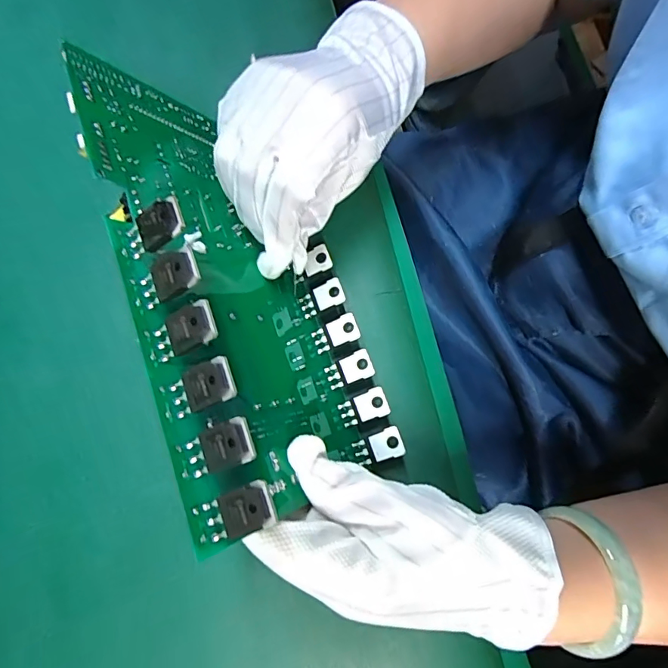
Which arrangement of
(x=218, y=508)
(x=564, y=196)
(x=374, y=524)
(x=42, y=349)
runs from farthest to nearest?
(x=564, y=196) → (x=42, y=349) → (x=374, y=524) → (x=218, y=508)

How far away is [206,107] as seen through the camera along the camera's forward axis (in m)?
0.42

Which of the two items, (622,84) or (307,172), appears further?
(622,84)

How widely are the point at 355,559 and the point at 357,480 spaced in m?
0.03

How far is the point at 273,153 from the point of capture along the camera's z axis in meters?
0.21

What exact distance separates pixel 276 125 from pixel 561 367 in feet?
0.96

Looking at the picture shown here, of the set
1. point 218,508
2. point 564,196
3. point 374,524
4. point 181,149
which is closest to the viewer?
point 218,508

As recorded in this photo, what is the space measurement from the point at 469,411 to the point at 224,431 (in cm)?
24.5

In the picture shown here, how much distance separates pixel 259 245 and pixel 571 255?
0.800ft

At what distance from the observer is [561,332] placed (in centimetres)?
35.8

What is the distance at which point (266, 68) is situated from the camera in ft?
0.73

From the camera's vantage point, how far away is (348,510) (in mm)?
201

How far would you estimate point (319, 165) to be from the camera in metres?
0.21

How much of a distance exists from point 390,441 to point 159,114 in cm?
21.4

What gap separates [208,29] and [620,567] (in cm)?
48.9

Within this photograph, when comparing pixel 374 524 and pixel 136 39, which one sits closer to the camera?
pixel 374 524

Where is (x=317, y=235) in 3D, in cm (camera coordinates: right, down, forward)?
(-1.0, -5.9, 26.8)

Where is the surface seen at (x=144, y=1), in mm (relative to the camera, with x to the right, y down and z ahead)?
(-159, -280, 375)

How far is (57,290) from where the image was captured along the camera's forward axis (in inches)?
10.83

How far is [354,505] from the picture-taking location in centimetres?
20.0

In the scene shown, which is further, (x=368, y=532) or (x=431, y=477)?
(x=431, y=477)

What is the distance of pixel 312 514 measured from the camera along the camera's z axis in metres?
0.20

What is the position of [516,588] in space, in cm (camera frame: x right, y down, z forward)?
(7.8, 10.9, 19.2)
